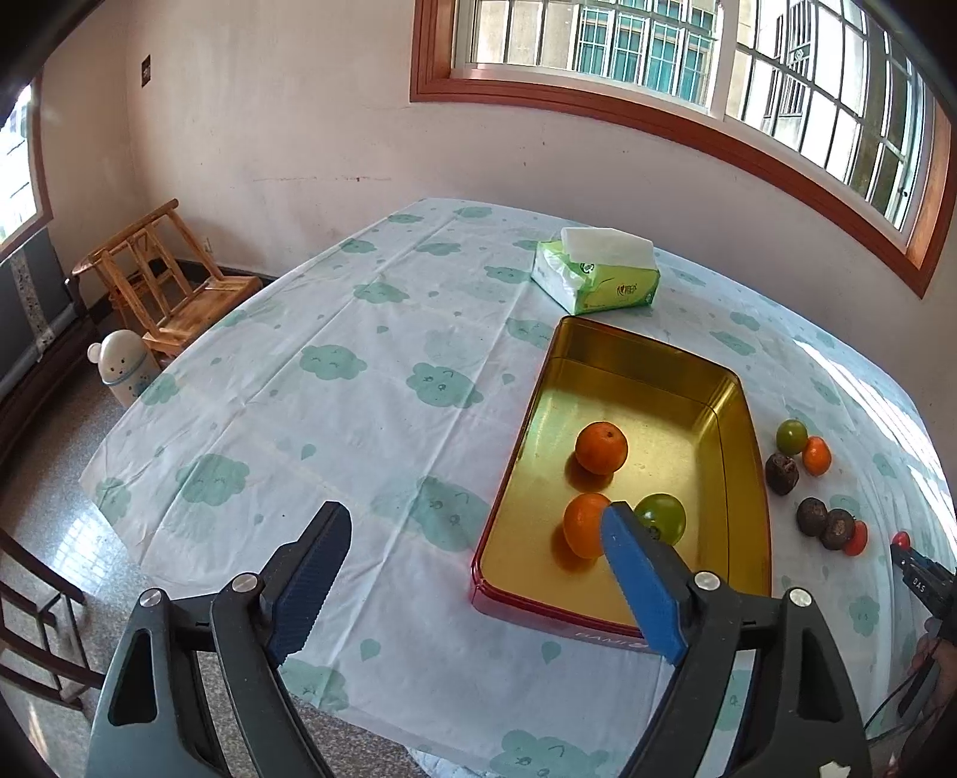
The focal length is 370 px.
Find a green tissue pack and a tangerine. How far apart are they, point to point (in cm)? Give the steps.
Green tissue pack: at (599, 269), depth ≈ 36.4 cm
Tangerine: at (603, 444), depth ≈ 23.6 cm
Gap across the image ≈ 18.1 cm
Depth gap = 36.4 - 23.6 = 12.8 cm
Straight-line distance = sqrt(gap across the image^2 + depth gap^2) = sqrt(18.1^2 + 12.8^2) = 22.2 cm
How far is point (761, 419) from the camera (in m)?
0.30
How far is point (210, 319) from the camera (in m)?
0.89
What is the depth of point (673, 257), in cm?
56.8
